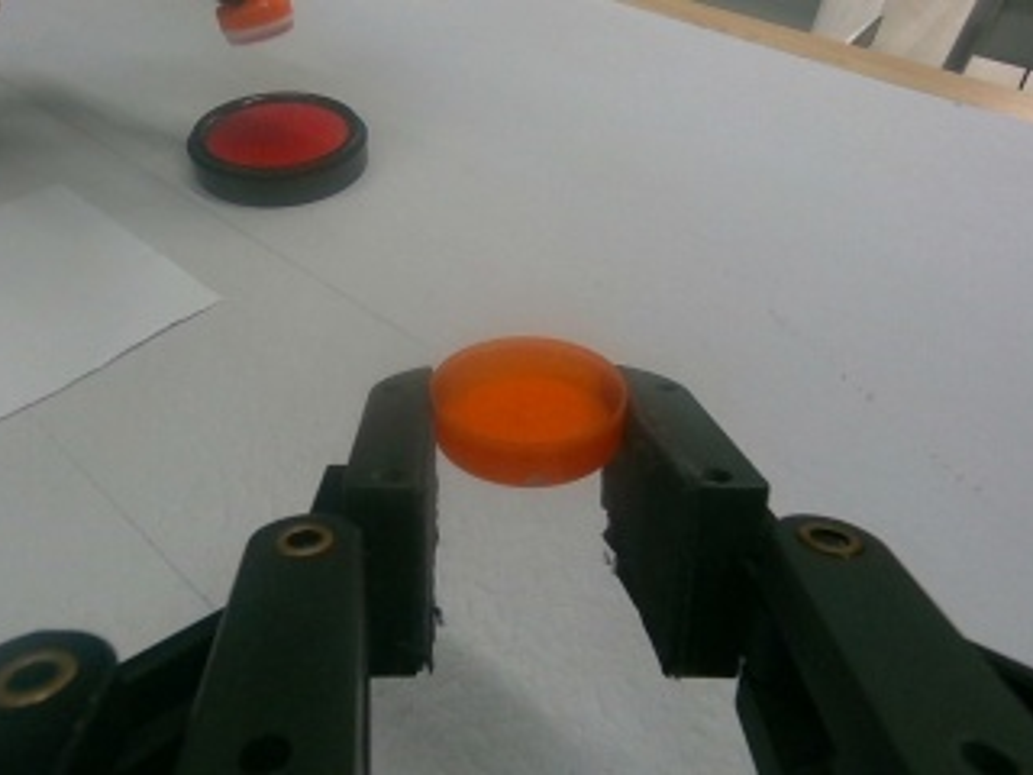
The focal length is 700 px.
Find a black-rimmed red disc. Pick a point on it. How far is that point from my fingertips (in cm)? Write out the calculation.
Where the fingertips would meet: at (516, 427), depth ≈ 11.2 cm
Black-rimmed red disc: at (279, 143), depth ≈ 26.9 cm
Ahead = object depth − fingertip depth = 26.9 − 11.2 = 15.7 cm
Right of the fingertips ≈ -7.8 cm
Down from the fingertips ≈ -10.0 cm
Straight-line distance = √(ahead² + right² + down²) = √(15.7² + (-7.8)² + (-10.0)²) = 20.2 cm
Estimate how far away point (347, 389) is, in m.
0.198
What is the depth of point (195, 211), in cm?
25.7
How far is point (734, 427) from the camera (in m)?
0.191
